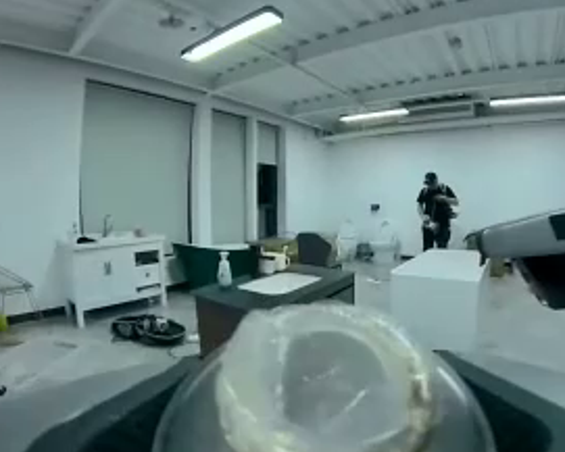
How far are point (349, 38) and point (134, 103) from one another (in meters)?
2.694

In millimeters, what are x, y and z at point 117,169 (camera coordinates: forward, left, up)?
(3591, 1978, 655)

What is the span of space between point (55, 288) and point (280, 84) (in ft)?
12.588

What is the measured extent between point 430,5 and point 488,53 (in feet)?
4.316

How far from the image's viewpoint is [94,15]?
222.1 cm

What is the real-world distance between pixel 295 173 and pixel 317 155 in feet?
2.721

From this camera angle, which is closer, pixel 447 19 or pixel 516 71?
pixel 447 19

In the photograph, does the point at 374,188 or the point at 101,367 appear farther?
the point at 374,188

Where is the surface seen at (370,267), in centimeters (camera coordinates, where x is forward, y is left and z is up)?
(537.5, -153.1, -74.8)

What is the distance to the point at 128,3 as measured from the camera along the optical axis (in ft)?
7.559

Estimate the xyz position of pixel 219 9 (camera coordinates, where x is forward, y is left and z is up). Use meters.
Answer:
(2.492, 0.610, 1.937)

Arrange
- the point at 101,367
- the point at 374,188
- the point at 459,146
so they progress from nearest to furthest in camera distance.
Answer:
the point at 101,367 → the point at 459,146 → the point at 374,188

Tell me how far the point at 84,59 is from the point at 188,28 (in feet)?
3.940

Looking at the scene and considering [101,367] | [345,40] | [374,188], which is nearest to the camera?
[101,367]

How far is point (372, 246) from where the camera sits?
5.985m

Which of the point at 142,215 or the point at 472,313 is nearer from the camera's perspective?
the point at 472,313

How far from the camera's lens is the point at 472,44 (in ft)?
9.162

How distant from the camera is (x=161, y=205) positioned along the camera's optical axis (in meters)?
4.103

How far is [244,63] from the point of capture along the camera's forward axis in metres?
3.731

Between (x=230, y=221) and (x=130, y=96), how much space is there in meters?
2.340

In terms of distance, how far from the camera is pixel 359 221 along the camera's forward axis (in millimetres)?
6149

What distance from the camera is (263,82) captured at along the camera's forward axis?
4.293 metres

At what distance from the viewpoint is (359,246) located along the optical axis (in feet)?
20.360
